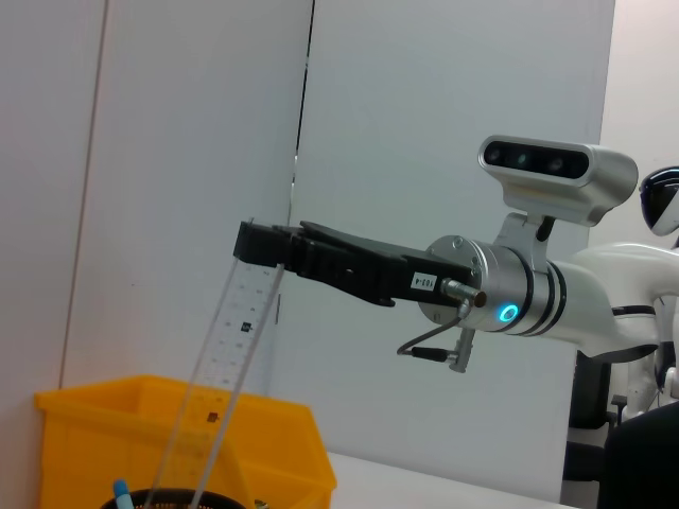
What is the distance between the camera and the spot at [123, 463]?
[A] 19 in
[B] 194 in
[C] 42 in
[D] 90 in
A
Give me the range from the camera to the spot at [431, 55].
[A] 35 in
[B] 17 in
A
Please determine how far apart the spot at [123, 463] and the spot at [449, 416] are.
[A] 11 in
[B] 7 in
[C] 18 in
C
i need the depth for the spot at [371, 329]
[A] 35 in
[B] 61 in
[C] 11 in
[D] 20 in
A
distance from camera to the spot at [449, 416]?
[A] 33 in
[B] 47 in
A
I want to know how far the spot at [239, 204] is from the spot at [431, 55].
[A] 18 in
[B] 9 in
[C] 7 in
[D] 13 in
D
